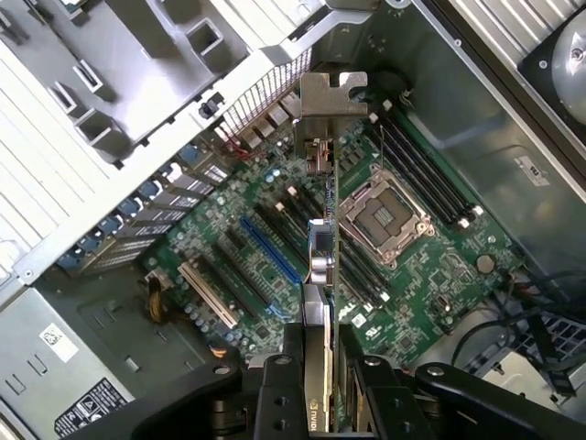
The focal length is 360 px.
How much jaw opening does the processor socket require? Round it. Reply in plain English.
Around 8 centimeters, I'd say.
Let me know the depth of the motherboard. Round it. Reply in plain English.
It's about 39 centimeters away.
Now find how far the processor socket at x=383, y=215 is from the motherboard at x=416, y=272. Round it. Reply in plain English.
Somewhere around 7 centimeters.
